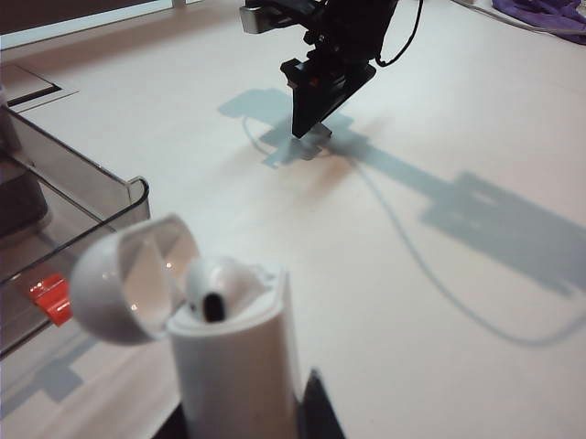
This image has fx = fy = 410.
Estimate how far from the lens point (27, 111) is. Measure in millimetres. 431 millimetres
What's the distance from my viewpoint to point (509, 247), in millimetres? 355 millimetres
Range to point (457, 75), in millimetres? 639 millimetres
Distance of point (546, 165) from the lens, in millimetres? 464 millimetres
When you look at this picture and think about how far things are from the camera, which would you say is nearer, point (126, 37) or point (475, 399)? Point (475, 399)
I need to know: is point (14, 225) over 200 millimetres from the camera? Yes
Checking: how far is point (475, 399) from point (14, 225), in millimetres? 327 millimetres
